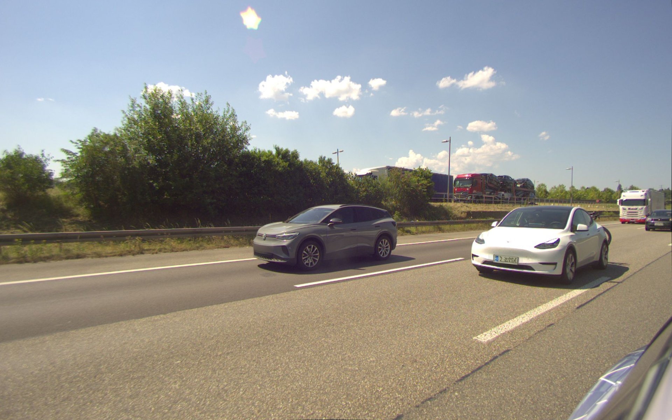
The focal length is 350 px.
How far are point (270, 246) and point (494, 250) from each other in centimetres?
525

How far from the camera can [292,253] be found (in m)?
8.42

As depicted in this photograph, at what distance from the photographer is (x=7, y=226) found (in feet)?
40.7

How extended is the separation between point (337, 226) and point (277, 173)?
35.8 feet

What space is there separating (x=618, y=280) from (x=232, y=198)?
50.7 ft

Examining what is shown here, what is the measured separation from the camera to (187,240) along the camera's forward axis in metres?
13.7

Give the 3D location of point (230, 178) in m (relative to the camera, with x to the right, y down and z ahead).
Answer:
(-5.23, -1.37, 17.94)

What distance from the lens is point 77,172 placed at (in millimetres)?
13462

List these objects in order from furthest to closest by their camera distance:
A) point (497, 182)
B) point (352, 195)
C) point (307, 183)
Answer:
point (497, 182) > point (352, 195) > point (307, 183)

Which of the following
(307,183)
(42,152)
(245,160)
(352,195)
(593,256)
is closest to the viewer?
(593,256)

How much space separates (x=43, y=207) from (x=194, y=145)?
22.2 feet

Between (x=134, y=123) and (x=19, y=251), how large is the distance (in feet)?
26.0

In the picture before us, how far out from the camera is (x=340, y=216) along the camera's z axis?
9.20 metres

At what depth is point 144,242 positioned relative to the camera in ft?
45.0

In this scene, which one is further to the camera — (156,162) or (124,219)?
(156,162)

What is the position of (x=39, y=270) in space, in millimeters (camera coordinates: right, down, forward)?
(-6855, 1459, 8160)

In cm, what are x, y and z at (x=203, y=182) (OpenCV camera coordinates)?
(-569, -100, 1545)

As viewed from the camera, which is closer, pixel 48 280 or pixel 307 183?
pixel 48 280

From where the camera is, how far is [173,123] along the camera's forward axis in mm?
15940

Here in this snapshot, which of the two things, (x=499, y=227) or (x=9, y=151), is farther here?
(x=9, y=151)

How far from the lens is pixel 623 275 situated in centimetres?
791

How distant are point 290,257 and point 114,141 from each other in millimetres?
10355

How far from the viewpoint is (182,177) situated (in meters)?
16.1
